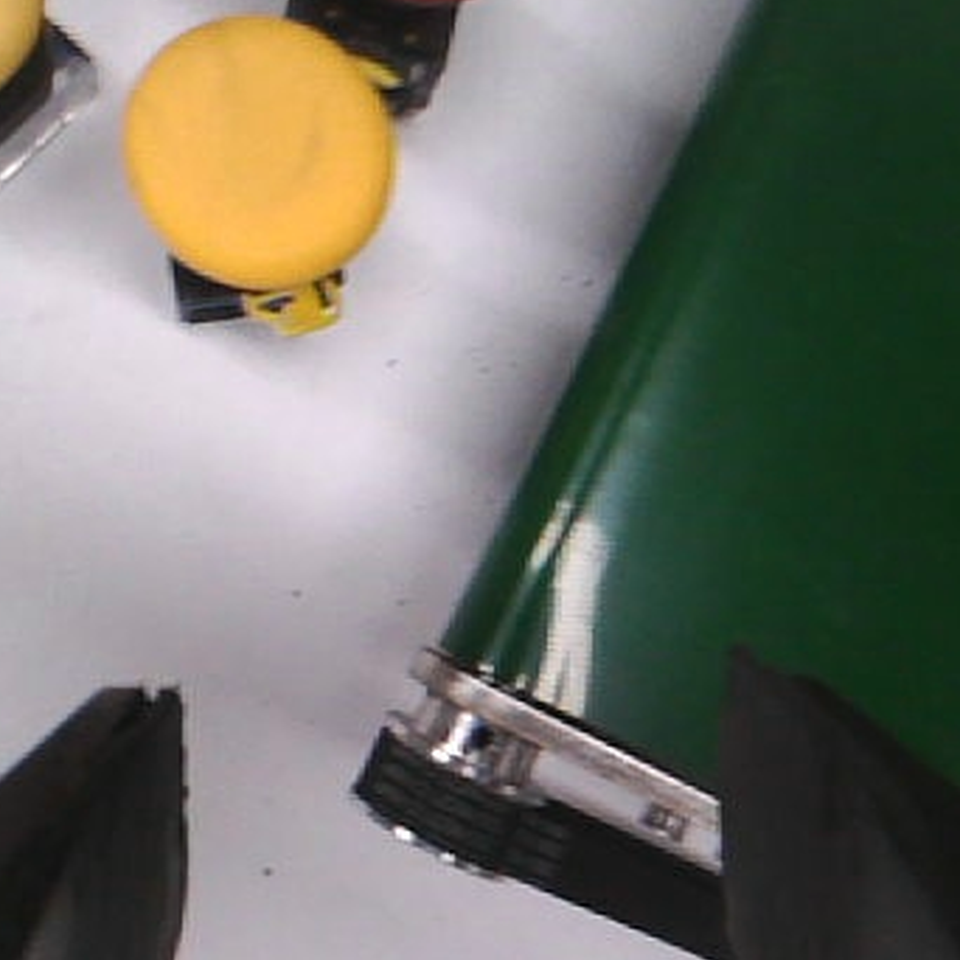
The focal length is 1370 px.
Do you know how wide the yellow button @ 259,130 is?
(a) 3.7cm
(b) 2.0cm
(a)
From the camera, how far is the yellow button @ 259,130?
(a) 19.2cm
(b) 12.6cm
(a)
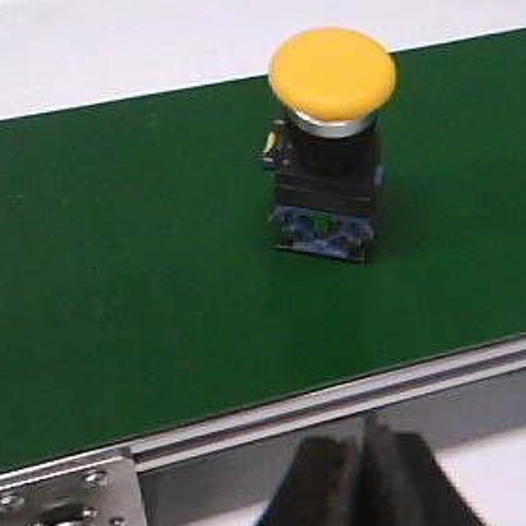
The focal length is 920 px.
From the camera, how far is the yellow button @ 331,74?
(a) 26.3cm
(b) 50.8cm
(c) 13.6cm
(a)
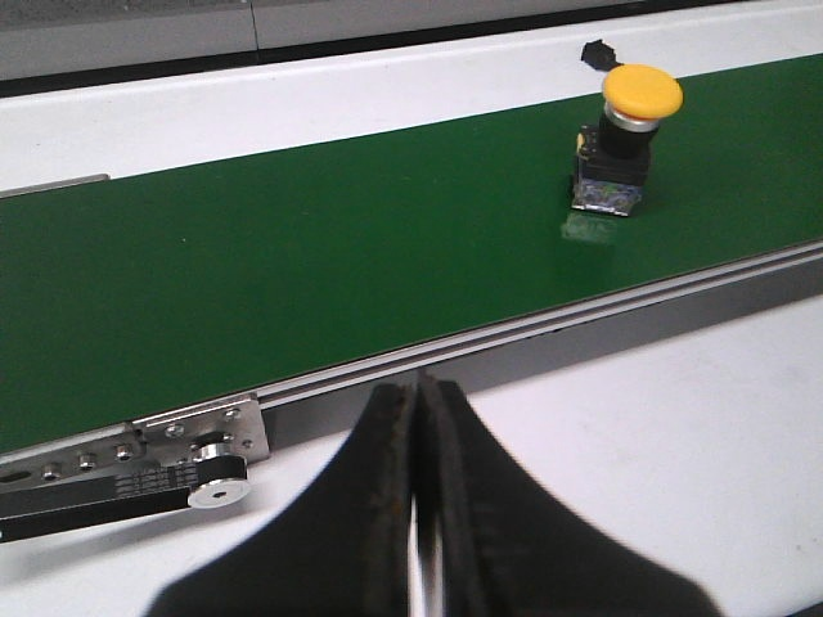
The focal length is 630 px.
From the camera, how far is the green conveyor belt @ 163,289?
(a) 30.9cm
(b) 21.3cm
(a)
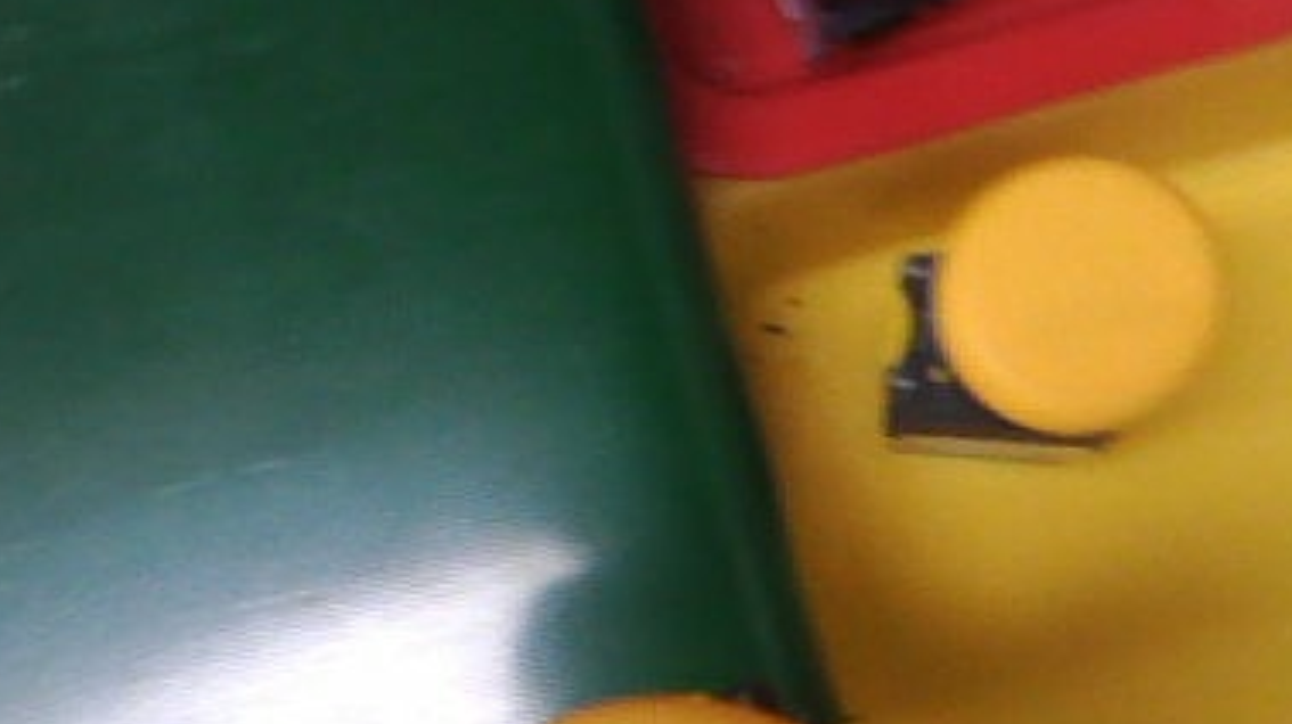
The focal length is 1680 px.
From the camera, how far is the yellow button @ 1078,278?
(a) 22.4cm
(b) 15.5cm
(a)
